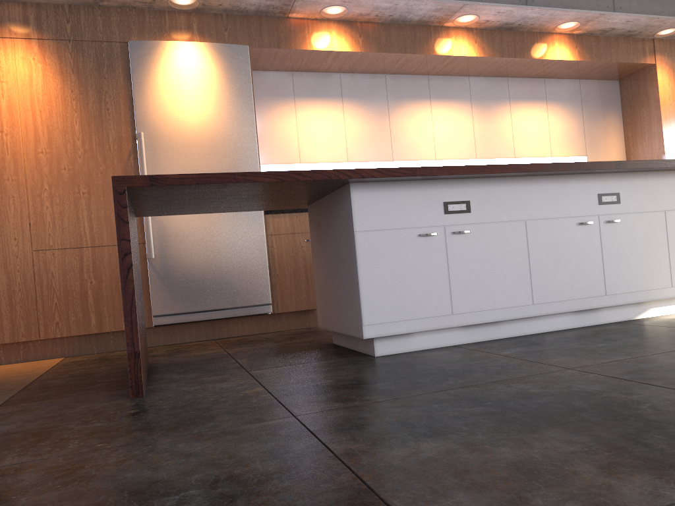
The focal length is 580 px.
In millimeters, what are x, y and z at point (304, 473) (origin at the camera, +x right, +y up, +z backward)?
(-133, -483, -1357)

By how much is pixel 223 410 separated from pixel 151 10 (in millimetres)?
3873

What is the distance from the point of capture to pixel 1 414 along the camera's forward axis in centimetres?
241

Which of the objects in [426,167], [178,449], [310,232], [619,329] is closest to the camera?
[178,449]

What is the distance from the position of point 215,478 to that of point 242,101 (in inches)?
159

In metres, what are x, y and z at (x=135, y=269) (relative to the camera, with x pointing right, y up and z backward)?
(-1.07, -0.02, -2.75)

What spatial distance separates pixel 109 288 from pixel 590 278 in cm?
349

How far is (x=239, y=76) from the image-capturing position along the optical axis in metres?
4.89

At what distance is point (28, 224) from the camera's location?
4373mm

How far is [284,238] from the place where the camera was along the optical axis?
501 centimetres

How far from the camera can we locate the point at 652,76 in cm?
650

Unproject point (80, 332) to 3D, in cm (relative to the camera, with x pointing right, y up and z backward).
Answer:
(-215, -51, -446)

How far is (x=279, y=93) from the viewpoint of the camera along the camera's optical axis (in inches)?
220

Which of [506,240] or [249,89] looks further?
[249,89]

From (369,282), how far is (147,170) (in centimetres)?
252

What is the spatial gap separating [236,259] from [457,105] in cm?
301

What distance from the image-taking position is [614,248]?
3.53m

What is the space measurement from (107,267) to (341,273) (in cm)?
226

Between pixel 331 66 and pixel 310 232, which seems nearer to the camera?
pixel 310 232

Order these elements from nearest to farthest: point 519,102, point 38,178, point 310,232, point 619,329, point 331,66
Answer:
point 619,329 < point 310,232 < point 38,178 < point 331,66 < point 519,102

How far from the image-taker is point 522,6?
17.4ft

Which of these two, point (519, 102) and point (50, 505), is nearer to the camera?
point (50, 505)

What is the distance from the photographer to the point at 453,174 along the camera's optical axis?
305 centimetres
